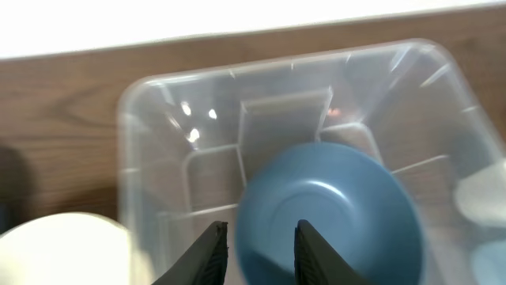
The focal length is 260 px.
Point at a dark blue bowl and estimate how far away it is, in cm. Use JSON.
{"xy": [322, 185], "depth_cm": 27.7}
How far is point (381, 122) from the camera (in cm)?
30.0
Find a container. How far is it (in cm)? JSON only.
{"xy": [380, 99], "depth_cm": 28.3}
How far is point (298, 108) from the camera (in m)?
0.262
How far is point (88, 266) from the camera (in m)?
0.270
